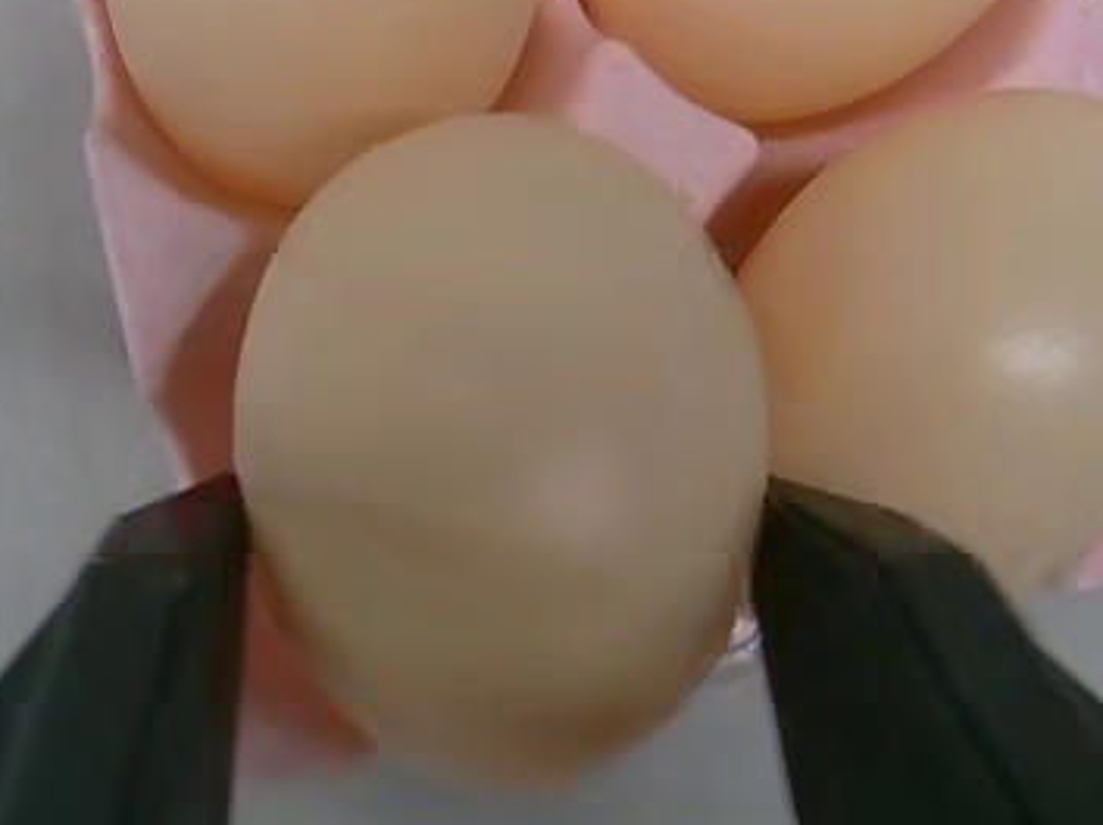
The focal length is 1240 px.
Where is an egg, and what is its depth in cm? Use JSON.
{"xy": [498, 439], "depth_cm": 8.2}
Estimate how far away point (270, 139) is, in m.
0.098
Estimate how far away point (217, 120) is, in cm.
9.7
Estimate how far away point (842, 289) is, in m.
0.099
